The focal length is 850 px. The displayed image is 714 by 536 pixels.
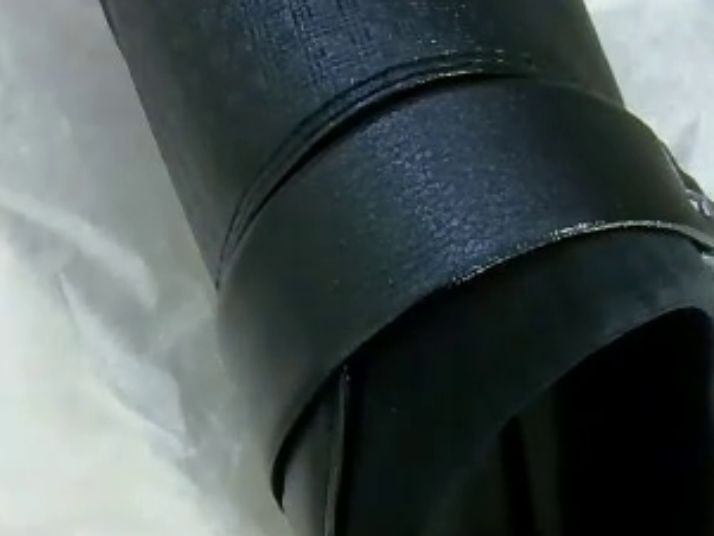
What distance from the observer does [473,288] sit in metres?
0.095

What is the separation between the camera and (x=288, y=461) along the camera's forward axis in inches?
4.24

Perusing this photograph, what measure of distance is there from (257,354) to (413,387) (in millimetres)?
24

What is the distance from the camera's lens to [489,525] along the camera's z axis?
0.443 ft

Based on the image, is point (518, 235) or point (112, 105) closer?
point (518, 235)

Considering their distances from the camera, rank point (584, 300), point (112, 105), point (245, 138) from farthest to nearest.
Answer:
point (112, 105) → point (245, 138) → point (584, 300)

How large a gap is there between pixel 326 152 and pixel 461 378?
3.3 centimetres

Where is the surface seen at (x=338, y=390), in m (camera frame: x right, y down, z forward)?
(-0.002, 0.014, 0.099)

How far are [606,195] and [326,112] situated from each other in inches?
1.44

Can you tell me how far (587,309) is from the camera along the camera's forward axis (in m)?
0.096

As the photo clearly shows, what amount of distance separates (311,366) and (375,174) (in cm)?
2.4

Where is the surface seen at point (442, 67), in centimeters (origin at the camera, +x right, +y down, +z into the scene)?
(1.1, -2.6, 10.8)

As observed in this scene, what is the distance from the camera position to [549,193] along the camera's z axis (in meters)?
0.099

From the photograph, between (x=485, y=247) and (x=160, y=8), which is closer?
(x=485, y=247)

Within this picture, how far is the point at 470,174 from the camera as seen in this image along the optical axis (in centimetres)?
10.0

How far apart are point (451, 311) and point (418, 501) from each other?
23 mm

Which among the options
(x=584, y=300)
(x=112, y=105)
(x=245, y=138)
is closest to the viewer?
(x=584, y=300)

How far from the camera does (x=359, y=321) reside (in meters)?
0.098

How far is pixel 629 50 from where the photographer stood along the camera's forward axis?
0.232 metres

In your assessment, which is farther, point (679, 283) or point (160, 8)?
point (160, 8)

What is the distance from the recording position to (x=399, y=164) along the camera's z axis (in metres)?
0.103

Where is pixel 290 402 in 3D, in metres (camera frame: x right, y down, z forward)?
(-0.008, 0.016, 0.104)

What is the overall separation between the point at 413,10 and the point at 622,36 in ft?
0.458
